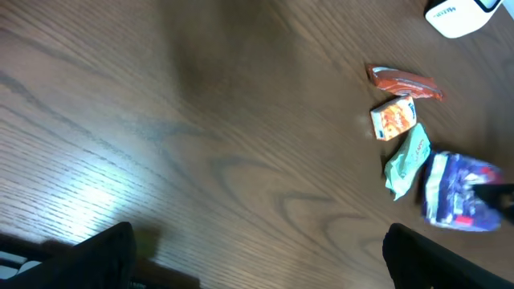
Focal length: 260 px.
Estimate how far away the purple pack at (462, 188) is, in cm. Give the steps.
Actual size ≈ 13.7 cm
Edges: (461, 229), (463, 156)
Apparent size = √((463 - 461)² + (229 - 156)²) = 73 px
Depth = focal length × actual size / apparent size = 260 × 13.7 / 73 = 48.8 cm
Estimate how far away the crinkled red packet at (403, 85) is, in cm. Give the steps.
Actual size ≈ 3.8 cm
Edges: (401, 95), (407, 72)
Apparent size = √((407 - 401)² + (95 - 72)²) = 24 px
Depth = focal length × actual size / apparent size = 260 × 3.8 / 24 = 41.2 cm
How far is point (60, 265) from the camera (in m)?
0.063
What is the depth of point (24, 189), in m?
0.279
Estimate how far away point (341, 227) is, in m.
0.443
